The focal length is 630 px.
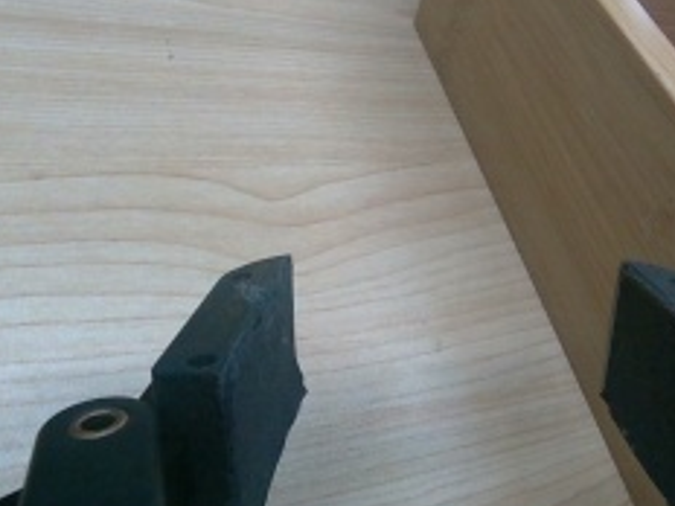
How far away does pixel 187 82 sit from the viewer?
0.734 ft

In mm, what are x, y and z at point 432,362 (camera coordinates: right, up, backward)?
(26, -29, -168)

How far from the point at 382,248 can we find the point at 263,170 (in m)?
0.046

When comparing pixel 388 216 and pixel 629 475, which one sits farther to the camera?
pixel 388 216

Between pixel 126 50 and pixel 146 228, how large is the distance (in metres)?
0.081

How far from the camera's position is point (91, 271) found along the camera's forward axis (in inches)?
6.71

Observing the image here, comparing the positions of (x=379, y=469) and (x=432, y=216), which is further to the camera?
(x=432, y=216)

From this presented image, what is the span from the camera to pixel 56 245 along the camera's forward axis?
0.174 m

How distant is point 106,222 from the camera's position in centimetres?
18.1

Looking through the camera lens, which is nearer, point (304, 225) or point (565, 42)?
point (565, 42)

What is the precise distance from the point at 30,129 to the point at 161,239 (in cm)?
5.7

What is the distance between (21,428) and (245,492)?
8.5 centimetres

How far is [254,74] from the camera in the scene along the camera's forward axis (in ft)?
0.764

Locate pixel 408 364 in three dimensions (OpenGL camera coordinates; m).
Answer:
(0.019, -0.030, -0.166)

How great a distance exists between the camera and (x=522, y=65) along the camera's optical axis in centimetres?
19.2

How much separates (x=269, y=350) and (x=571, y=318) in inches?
4.39

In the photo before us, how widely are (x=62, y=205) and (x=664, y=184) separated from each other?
0.512ft

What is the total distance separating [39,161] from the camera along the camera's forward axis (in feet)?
0.627

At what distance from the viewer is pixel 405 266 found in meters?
0.188

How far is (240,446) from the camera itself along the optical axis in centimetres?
7.7

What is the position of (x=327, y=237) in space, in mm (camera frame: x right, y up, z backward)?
(-2, 5, -190)

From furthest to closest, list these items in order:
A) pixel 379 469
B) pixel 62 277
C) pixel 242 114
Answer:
1. pixel 242 114
2. pixel 62 277
3. pixel 379 469

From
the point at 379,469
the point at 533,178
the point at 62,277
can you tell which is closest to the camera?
the point at 379,469
